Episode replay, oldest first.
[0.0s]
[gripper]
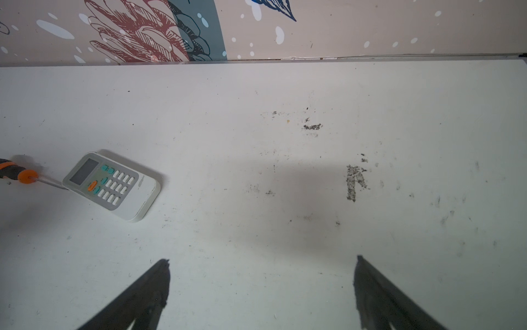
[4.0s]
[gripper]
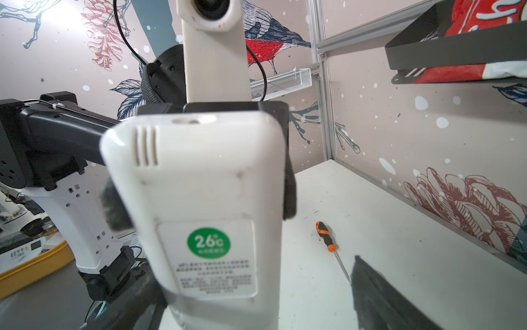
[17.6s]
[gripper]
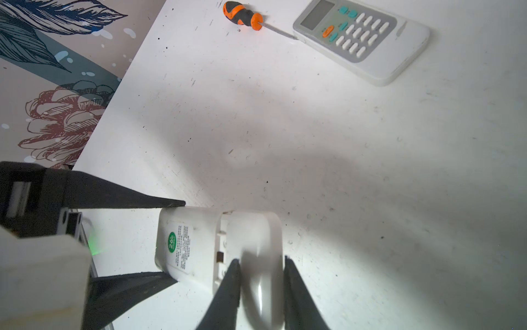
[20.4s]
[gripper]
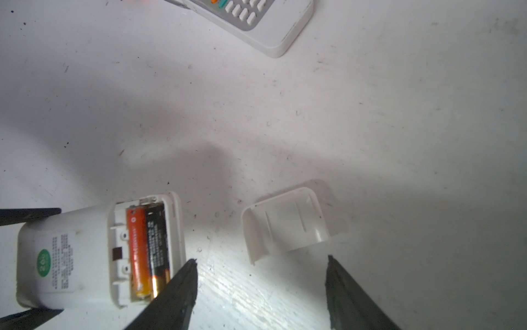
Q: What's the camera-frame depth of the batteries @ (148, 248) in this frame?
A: Around 9.6 cm.
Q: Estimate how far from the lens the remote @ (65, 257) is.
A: Around 10.6 cm.
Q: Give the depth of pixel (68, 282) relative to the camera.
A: Around 10.4 cm.
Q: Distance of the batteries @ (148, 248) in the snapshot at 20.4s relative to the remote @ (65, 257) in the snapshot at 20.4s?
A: Around 5.6 cm.
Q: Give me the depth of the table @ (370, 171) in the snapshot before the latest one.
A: Around 16.0 cm.
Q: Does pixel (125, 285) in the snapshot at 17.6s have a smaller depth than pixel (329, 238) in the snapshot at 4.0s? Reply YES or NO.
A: YES.
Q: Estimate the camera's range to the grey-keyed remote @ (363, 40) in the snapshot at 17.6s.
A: Around 17.7 cm.
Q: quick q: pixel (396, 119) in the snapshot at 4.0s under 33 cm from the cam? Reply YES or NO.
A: NO.
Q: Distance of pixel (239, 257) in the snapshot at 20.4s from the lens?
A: Around 13.8 cm.
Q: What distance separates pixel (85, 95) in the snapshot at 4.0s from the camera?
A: Around 56.4 cm.
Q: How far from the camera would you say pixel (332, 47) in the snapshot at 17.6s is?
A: Around 19.1 cm.
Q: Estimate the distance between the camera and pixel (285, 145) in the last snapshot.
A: Around 14.3 cm.
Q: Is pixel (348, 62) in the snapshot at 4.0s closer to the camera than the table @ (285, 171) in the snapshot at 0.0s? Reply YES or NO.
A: NO.
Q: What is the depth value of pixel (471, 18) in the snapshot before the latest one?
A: Around 15.5 cm.
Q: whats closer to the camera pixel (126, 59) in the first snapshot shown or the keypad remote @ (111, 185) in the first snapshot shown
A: The keypad remote @ (111, 185) in the first snapshot shown.
